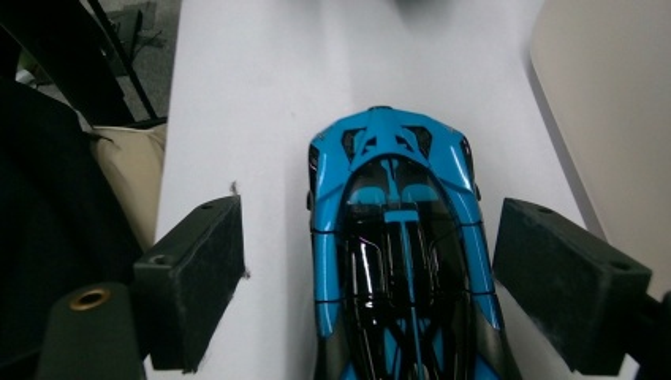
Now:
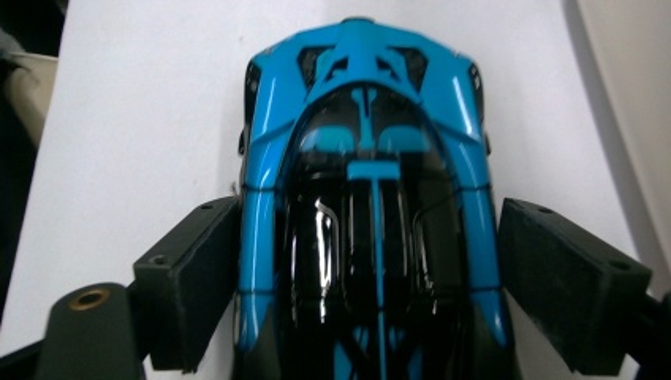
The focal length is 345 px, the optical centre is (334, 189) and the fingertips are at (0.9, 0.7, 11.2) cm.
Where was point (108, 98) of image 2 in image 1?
[203, 162]
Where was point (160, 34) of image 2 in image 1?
[236, 114]
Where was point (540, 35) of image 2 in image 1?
[512, 97]
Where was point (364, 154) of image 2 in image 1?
[394, 205]
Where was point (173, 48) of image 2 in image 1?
[245, 124]
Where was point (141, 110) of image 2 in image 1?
[227, 168]
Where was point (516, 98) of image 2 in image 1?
[497, 145]
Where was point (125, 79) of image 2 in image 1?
[214, 148]
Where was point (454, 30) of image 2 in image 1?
[448, 99]
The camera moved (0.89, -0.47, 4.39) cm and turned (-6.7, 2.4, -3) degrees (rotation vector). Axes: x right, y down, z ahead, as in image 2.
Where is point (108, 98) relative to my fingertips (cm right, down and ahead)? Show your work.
In image 1: (203, 162)
Lens distortion: small
Without the rotation = (203, 162) rotated by (6.7, -2.4, 3) degrees = (186, 113)
Parallax in x = 186 - 108 = 78 px
Pixels from centre = 186 - 334 = -148 px
Depth = (focal length * move right - pixels from centre * move ahead) / parallax = (345 * 0.89 - (-148) * 4.39) / 78 = (307.05 - (-649.72)) / 78 = 956.77 / 78 = 12.3 cm
Right of the camera: about -8.2 cm
Down from the camera: about -3.3 cm
From the fingertips = (right, down, depth) - fingertips = (-8.2, -3.3, 12.3) - (0.9, 0.7, 11.2) = (-9.1, -4.0, 1.1) cm
Between the fingers? no
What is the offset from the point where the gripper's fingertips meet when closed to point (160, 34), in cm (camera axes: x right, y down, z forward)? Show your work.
In image 1: (236, 114)
Lens distortion: small
Without the rotation = (236, 114) rotated by (6.7, -2.4, 3) degrees = (222, 63)
Parallax in x = 222 - 160 = 62 px
Pixels from centre = 222 - 334 = -112 px
Depth = (focal length * move right - pixels from centre * move ahead) / parallax = (345 * 0.89 - (-112) * 4.39) / 62 = (307.05 - (-491.68)) / 62 = 798.73 / 62 = 12.9 cm
Right of the camera = (x - centre x) * depth / focal length = (160 - 334) * 12.9 / 345 = -6.5 cm
Down from the camera = (y - centre y) * depth / focal length = (34 - 189) * 12.9 / 345 = -5.8 cm
From the fingertips = (right, down, depth) - fingertips = (-6.5, -5.8, 12.9) - (0.9, 0.7, 11.2) = (-7.4, -6.5, 1.7) cm
Between the fingers? no
